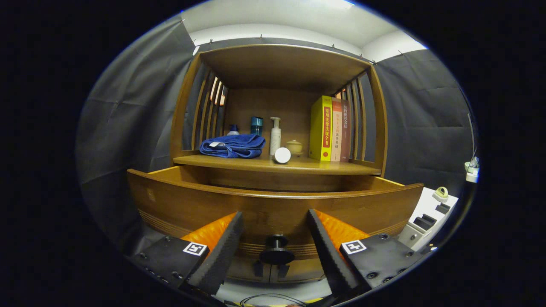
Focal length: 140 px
Operator: I want the depth gap: how far behind pixel 193,199 is the folded blue towel near 232,146?
Robot: Approx. 271 millimetres.
Operator: Point to a teal jar, then give the depth in mm.
Robot: 256,125, 660 millimetres
Operator: Locate a small white cylinder with one point.
Robot: 282,155
Operator: what depth is the white pump bottle at
Robot: Approx. 672 millimetres.
